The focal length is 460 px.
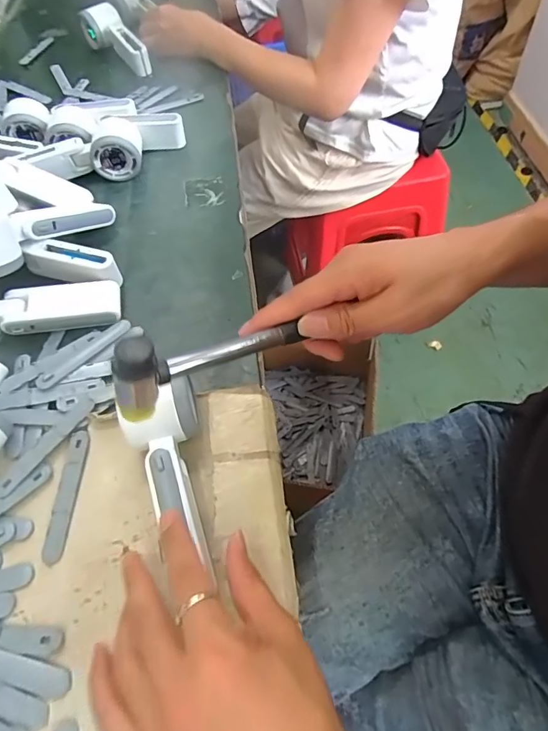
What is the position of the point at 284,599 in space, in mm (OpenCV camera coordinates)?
(7, 156, 338)

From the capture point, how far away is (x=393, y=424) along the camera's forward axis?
1131 mm

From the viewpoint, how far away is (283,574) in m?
0.344

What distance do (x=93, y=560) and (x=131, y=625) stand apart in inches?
3.56

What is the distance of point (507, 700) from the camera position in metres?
0.388

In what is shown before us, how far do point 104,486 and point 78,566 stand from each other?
0.182 ft

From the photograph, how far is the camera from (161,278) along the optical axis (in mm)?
476

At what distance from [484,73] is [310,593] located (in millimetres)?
1828

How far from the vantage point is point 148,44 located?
646 millimetres

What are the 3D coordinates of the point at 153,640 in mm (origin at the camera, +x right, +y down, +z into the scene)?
(-63, 140, 260)

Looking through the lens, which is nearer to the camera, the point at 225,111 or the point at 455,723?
the point at 455,723

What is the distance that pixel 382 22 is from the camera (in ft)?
1.747

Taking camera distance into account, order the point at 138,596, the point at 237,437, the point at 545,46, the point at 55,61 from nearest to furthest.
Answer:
1. the point at 138,596
2. the point at 237,437
3. the point at 55,61
4. the point at 545,46

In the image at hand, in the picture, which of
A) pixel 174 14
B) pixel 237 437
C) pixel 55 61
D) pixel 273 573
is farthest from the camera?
pixel 55 61

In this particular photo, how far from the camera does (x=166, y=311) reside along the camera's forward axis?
1.495ft

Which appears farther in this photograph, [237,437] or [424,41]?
[424,41]

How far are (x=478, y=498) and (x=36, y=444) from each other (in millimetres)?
393

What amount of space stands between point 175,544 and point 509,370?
3.521 feet

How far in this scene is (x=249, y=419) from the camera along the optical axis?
396 mm

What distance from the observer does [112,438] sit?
0.392 metres

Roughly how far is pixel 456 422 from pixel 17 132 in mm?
625

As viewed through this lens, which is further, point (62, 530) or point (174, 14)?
point (174, 14)

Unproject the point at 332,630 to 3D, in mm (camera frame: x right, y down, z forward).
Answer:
(49, 214, 410)
